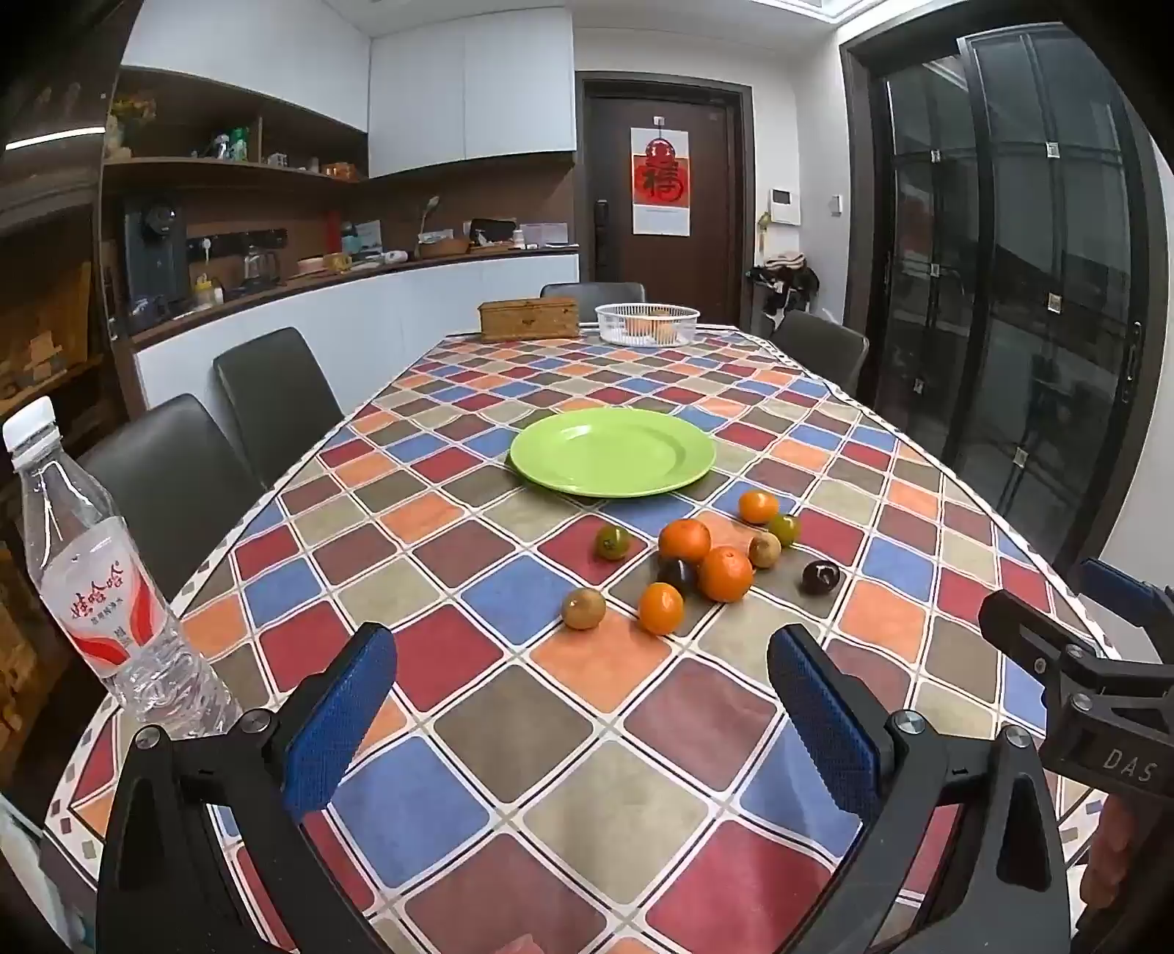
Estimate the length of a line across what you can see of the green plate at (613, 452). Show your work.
Real size: about 21.9 cm
Opposite edges: (508, 452), (715, 452)
Apparent size = 715 - 508 = 207 px
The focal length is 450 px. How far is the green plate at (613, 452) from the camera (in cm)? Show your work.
Distance = focal length * real size / apparent size = 450 * 21.9 / 207 = 47.6 cm
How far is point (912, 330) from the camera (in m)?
1.425
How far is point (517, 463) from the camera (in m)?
0.448
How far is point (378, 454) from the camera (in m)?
0.535
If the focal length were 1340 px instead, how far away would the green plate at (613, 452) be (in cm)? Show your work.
Distance = focal length * real size / apparent size = 1340 * 21.9 / 207 = 141.8 cm
